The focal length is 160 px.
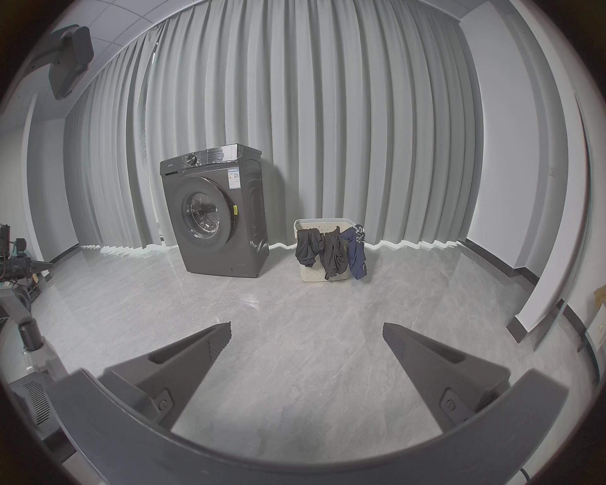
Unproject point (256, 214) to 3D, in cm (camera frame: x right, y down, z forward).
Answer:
(-30.7, -18.7, 105.7)

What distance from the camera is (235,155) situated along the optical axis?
749mm

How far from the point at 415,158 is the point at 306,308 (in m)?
1.479

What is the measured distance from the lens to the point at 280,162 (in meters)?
1.233

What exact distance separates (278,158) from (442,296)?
1.529m

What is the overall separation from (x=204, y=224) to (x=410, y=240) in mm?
1794

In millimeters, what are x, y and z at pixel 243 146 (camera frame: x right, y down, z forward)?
(-325, -527, 792)

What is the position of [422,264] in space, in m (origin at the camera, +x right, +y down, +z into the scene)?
(0.984, 0.183, 1.169)

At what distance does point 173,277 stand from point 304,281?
1015 millimetres

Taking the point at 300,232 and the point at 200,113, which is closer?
the point at 300,232

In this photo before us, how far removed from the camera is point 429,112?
3.123 ft

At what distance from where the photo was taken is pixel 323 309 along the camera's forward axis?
829mm

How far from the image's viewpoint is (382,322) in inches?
28.15

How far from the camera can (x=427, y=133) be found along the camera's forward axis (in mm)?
1044

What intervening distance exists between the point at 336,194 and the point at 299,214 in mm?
370

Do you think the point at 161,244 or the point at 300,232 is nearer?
the point at 300,232

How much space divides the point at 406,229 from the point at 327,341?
4.368ft

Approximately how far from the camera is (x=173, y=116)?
101.9cm

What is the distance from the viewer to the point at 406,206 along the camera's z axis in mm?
1316

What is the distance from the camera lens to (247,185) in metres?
0.889

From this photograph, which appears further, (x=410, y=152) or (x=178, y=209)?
(x=410, y=152)

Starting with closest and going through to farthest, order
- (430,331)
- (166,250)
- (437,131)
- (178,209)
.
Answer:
(430,331) < (178,209) < (437,131) < (166,250)

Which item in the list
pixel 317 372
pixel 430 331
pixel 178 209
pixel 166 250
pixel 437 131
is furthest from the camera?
pixel 166 250
